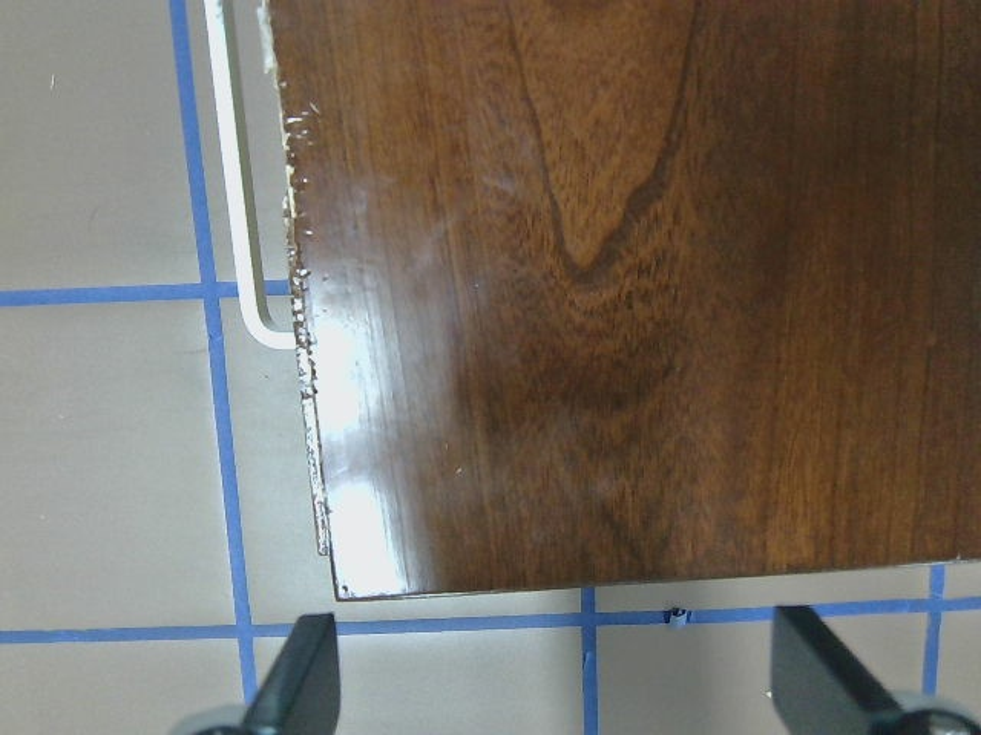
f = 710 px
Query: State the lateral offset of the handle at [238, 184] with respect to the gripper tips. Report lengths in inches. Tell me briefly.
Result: 5 in to the left, more or less.
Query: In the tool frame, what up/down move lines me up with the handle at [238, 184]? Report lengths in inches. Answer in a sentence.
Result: You'd move 5 in up.
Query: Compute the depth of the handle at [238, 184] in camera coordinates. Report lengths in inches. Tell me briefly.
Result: Somewhere near 12 in.
